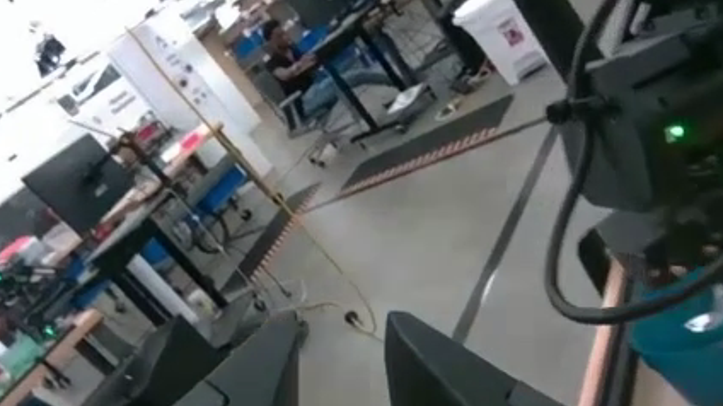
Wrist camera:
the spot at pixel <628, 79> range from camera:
0.3 meters
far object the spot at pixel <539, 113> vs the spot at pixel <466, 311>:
the spot at pixel <539, 113>
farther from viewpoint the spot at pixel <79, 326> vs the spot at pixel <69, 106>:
the spot at pixel <69, 106>
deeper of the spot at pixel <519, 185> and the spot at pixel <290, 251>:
the spot at pixel <290, 251>
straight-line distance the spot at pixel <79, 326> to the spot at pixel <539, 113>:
2.6 meters
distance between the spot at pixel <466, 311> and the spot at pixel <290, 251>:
2.0 meters
